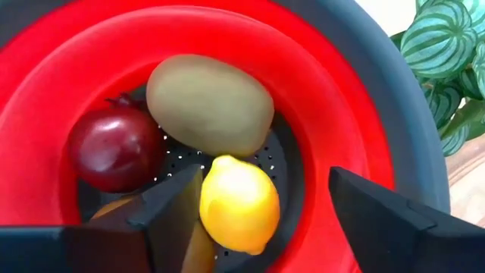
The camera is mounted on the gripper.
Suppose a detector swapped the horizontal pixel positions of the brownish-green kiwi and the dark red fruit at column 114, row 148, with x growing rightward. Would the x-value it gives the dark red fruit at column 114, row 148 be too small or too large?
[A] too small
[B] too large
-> [B] too large
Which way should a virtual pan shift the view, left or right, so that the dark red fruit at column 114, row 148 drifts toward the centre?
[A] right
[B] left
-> [B] left
